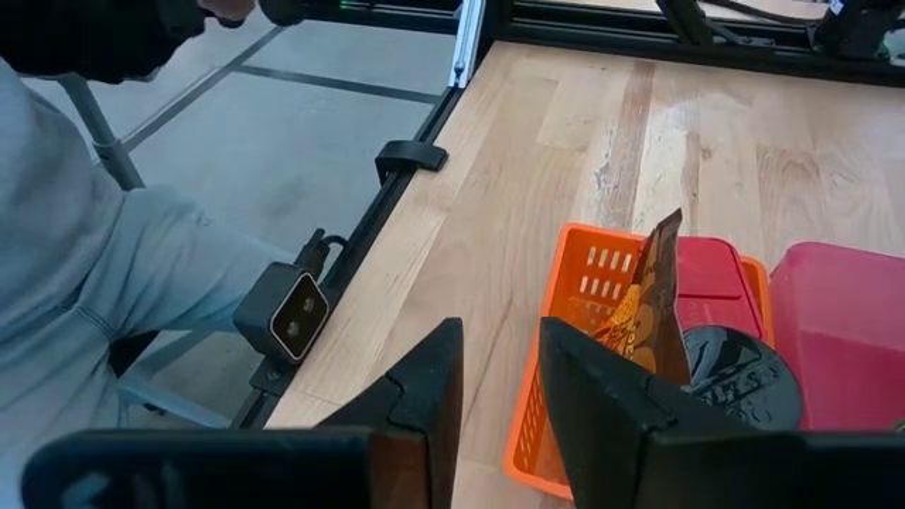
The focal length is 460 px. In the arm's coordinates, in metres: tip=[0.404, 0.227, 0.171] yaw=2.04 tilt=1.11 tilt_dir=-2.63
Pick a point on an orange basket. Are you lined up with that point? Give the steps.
Orange basket: at (596, 260)
Spot straight below the gripper: (503, 479)
Error right in the picture: about 0.065 m
Error up in the picture: about 0.125 m
Picture right, in the arm's axes = (cos(yaw), sin(yaw)) = (cos(2.04), sin(2.04)) = (-0.452, 0.892)
Picture up, in the arm's axes = (-sin(yaw), cos(yaw)) = (-0.892, -0.452)
Move = error right * picture right + error up * picture up = 0.065 * (-0.452, 0.892) + 0.125 * (-0.892, -0.452) = (-0.141, 0.001) m
Target = tip + move = (0.404, 0.227) + (-0.141, 0.001) = (0.263, 0.228) m
Distance to move = sqrt((-0.141)^2 + 0.001^2) = 0.141 m
Lined up (within 0.02 m)? 0.141 >= 0.02, so no
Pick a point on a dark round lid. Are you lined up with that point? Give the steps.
Dark round lid: at (743, 379)
Spot straight below the gripper: (503, 479)
Error right in the picture: about 0.081 m
Error up in the picture: about 0.012 m
Picture right, in the arm's axes = (cos(yaw), sin(yaw)) = (cos(2.04), sin(2.04)) = (-0.452, 0.892)
Picture up, in the arm's axes = (-sin(yaw), cos(yaw)) = (-0.892, -0.452)
Move = error right * picture right + error up * picture up = 0.081 * (-0.452, 0.892) + 0.012 * (-0.892, -0.452) = (-0.047, 0.067) m
Target = tip + move = (0.404, 0.227) + (-0.047, 0.067) = (0.357, 0.294) m
Distance to move = sqrt((-0.047)^2 + 0.067^2) = 0.082 m
Lined up (within 0.02 m)? 0.082 >= 0.02, so no
